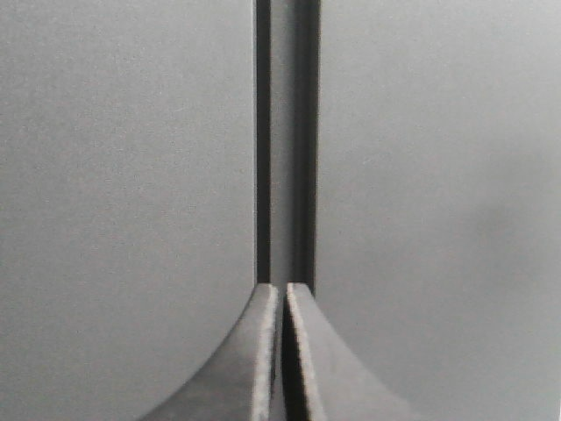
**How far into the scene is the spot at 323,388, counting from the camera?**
0.069 m

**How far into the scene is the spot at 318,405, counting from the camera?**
0.064 m

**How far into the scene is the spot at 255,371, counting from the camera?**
0.073 m

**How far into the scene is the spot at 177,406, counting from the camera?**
0.062 m

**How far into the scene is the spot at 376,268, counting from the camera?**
0.430 m

